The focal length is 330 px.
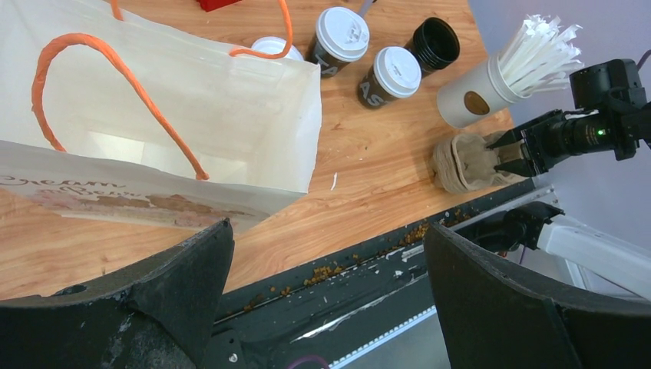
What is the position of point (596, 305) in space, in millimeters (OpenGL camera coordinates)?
(49, -22, -61)

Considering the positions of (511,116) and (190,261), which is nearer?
(190,261)

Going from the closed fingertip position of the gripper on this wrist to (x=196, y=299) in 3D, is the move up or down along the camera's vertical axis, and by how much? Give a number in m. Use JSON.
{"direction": "down", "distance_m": 0.019}

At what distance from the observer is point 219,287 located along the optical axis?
0.130m

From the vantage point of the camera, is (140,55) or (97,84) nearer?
(140,55)

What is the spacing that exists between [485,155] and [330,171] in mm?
304

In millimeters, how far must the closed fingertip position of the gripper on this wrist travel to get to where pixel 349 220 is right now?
414

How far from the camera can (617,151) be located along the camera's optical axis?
450mm

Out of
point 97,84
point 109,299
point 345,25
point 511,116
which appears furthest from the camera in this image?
point 511,116

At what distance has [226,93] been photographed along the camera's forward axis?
303 mm

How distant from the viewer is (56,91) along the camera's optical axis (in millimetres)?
313

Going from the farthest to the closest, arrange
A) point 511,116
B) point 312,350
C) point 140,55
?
point 511,116
point 312,350
point 140,55

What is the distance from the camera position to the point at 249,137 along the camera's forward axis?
15.76 inches

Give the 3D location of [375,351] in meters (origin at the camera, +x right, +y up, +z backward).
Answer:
(0.071, -0.261, -0.526)

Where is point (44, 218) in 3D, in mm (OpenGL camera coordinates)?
(-333, -36, -380)

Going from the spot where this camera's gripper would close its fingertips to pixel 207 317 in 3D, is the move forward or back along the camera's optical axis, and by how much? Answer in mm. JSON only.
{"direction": "back", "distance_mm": 33}

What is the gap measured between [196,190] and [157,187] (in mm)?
33

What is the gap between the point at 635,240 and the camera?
722 millimetres

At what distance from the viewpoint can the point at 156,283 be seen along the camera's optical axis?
8.2cm

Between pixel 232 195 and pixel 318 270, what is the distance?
0.312m

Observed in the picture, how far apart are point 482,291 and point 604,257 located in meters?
0.533

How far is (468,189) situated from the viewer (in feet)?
1.938

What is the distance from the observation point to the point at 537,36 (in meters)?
0.539

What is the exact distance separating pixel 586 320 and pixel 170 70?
11.84 inches

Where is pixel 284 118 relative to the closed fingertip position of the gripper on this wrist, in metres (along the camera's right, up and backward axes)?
(-0.044, 0.085, -0.171)

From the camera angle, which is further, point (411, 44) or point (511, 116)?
point (511, 116)

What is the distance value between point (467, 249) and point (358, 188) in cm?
47.5
